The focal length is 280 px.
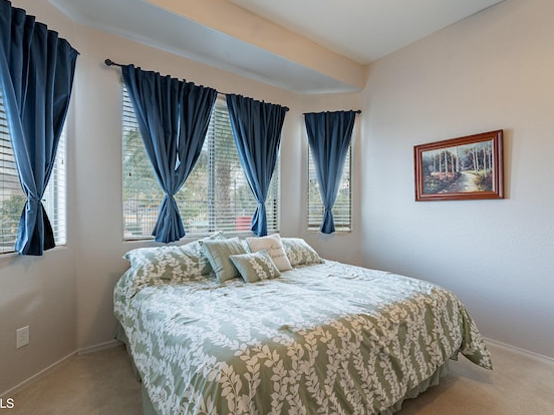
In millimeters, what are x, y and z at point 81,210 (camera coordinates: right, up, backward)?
(-1644, -22, -2299)

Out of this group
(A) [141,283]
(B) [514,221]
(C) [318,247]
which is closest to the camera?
(A) [141,283]

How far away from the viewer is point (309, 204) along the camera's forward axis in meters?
3.77

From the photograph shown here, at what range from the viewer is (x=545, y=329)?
240 cm

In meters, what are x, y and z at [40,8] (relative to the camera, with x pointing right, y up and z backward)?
(-1.72, 1.44, -1.98)

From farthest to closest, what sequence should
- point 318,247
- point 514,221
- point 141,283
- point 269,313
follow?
1. point 318,247
2. point 514,221
3. point 141,283
4. point 269,313

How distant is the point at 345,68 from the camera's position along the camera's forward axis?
348 centimetres

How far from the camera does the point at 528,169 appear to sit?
2.47 m

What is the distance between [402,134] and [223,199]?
2.18 metres

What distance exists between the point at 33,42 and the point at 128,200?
4.30ft

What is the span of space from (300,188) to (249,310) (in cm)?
235

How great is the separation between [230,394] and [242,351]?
0.16 m

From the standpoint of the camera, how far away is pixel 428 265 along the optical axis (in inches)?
123

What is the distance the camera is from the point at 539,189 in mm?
2415

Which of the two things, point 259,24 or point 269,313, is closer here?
point 269,313

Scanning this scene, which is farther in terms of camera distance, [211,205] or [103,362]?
[211,205]

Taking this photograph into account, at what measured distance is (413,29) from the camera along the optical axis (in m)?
2.97

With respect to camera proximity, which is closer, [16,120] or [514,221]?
[16,120]

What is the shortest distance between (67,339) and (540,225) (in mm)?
3946

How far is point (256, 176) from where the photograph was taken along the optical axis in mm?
3281

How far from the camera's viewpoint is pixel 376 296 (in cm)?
183

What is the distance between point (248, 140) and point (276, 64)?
33.4 inches

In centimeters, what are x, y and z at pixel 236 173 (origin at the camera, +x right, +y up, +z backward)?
(-48, 39, -330)
